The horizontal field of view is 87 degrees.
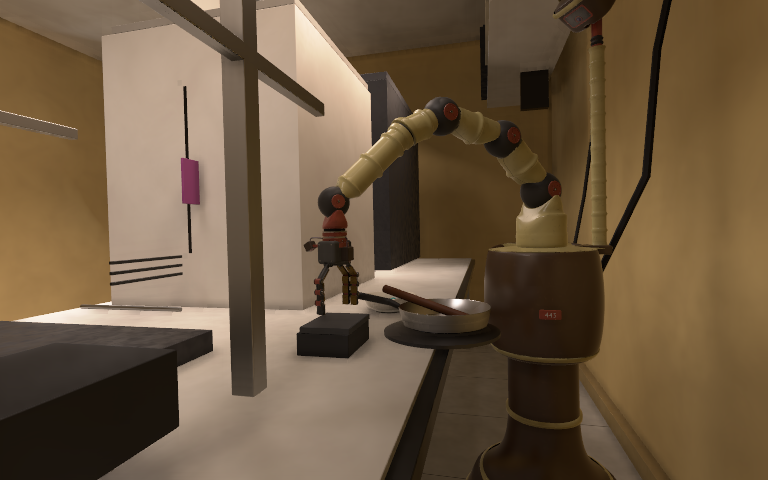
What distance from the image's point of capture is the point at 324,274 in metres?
0.991

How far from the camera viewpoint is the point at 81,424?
13.95 inches

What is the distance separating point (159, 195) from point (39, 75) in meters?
3.656

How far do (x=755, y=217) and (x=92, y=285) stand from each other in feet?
17.360

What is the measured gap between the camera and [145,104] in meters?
1.539

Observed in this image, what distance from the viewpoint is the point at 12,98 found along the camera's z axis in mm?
3649

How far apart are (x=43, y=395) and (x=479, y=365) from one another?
10.072 ft

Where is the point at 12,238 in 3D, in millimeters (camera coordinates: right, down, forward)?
(-3320, -13, 3631)

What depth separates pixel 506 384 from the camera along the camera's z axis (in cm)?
272.4

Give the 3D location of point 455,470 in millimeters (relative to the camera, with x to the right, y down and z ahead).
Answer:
(311, 1003, 1768)

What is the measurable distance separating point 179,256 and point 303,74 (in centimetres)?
77.2

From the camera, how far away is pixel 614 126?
211.4cm

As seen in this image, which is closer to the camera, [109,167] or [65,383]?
[65,383]

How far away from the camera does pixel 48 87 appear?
12.969ft

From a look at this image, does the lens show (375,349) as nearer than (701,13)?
Yes

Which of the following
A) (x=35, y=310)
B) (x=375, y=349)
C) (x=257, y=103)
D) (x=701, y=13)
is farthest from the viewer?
(x=35, y=310)

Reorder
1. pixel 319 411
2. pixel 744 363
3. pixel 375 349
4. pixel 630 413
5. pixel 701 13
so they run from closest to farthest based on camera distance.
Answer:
pixel 319 411 < pixel 375 349 < pixel 744 363 < pixel 701 13 < pixel 630 413

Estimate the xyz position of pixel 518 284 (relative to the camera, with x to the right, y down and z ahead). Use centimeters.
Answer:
(40.5, 13.4, 122.3)

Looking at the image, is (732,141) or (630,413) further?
(630,413)

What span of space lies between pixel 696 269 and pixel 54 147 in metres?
5.131

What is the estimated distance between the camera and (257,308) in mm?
557

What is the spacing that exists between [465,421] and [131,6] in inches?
161.21

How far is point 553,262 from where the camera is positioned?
1.190 metres
